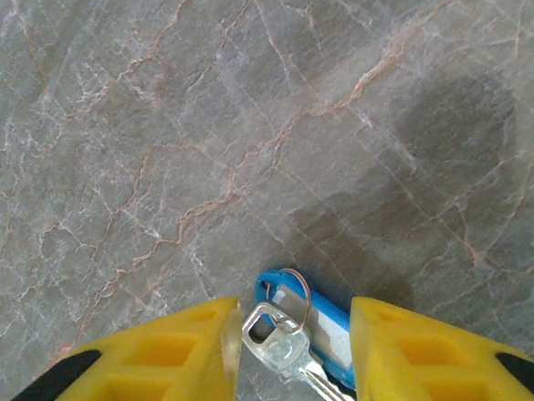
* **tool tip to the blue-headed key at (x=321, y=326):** 0.7in.
